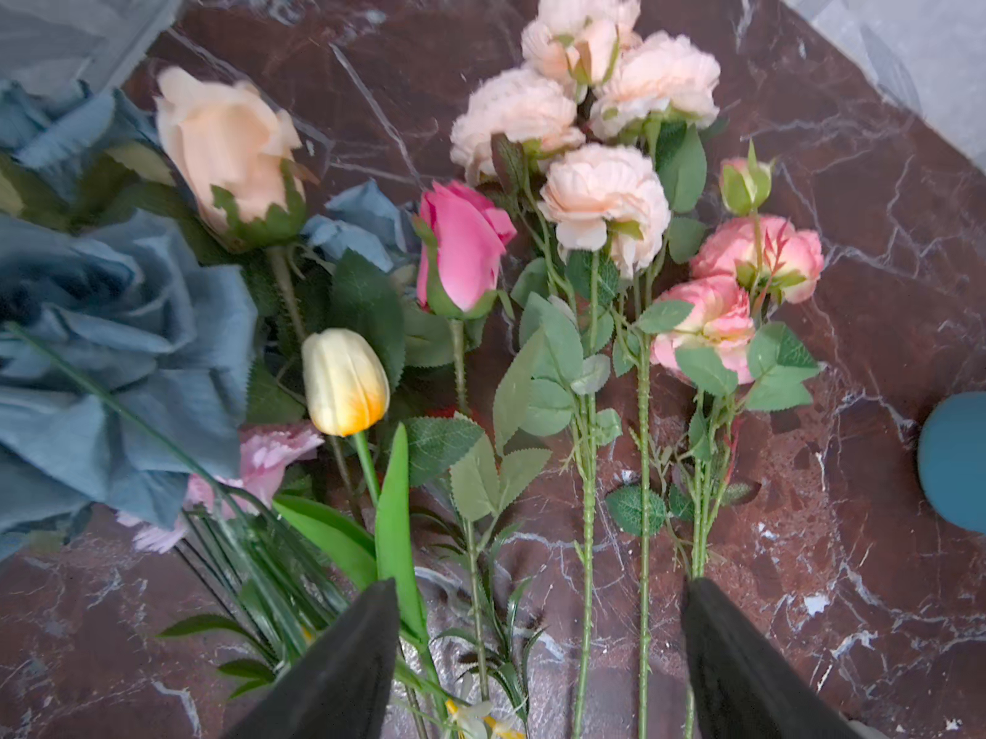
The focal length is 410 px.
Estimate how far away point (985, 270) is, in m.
0.35
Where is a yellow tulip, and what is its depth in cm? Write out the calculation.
Position in the image: (347, 391)
Edges: (340, 329), (352, 434)
Span in the image = sqrt((352 - 340)^2 + (434 - 329)^2) = 106 px
Real span ≈ 4.3 cm
Distance = focal length * real span / span in the image = 410 * 4.3 / 106 = 16.6 cm
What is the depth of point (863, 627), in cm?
31.4
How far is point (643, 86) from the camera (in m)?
0.24
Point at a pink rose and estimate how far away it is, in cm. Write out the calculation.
Position in the image: (471, 226)
Edges: (438, 251), (514, 228)
Span in the image = sqrt((514 - 438)^2 + (251 - 228)^2) = 79 px
Real span ≈ 3.6 cm
Distance = focal length * real span / span in the image = 410 * 3.6 / 79 = 18.7 cm
